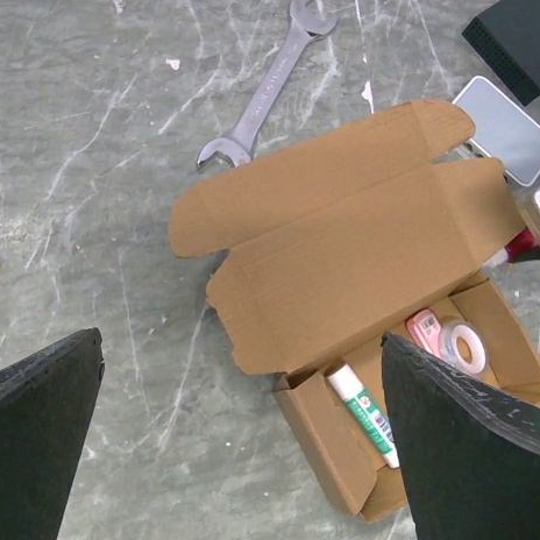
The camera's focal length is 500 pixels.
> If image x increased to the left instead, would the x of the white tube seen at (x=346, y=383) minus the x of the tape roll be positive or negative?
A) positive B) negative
A
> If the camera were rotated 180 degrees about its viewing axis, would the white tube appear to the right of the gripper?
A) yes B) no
B
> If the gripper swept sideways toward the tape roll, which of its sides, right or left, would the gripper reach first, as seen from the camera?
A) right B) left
B
